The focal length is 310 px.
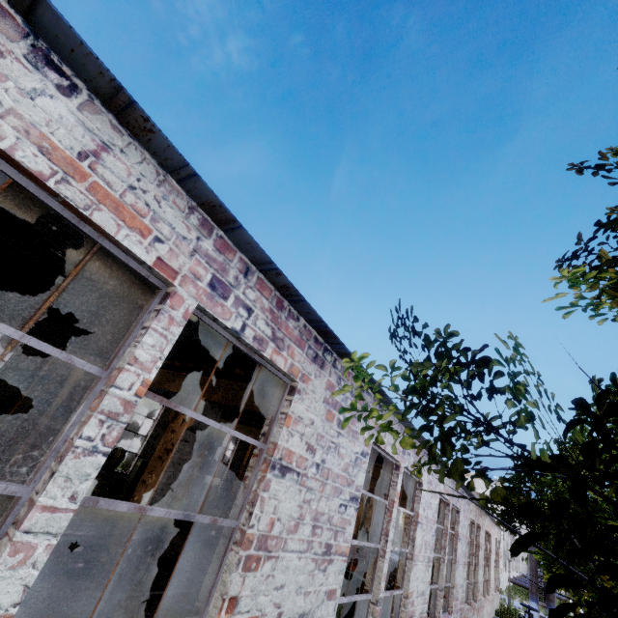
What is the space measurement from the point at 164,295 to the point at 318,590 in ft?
14.3

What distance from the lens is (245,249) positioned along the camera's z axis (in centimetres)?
307

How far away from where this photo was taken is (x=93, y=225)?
213 cm

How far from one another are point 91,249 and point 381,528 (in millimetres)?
6930

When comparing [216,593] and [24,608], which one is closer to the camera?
[216,593]

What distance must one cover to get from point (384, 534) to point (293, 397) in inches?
176

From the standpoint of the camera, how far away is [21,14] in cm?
179

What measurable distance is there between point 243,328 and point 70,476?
1.69m

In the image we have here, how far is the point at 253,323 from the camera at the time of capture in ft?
10.7

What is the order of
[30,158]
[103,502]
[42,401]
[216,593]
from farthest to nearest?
[42,401]
[216,593]
[103,502]
[30,158]

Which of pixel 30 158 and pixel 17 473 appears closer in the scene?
pixel 30 158

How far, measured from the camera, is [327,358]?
4418 millimetres

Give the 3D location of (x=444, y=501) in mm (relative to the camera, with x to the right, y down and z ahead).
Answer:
(4644, 6595, 10578)

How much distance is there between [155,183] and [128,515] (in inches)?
227

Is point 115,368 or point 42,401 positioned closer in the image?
point 115,368

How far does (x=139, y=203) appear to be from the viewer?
7.63ft

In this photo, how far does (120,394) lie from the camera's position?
219 centimetres

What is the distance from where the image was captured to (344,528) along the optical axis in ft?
15.4

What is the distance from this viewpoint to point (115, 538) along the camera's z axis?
17.2ft

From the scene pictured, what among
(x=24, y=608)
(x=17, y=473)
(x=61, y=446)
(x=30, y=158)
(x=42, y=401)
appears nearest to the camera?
(x=30, y=158)

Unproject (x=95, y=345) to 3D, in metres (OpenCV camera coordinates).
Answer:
(-6.01, 1.02, 8.69)

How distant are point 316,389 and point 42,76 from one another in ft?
12.5

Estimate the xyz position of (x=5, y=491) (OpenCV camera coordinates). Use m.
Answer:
(-1.76, 1.06, 1.79)
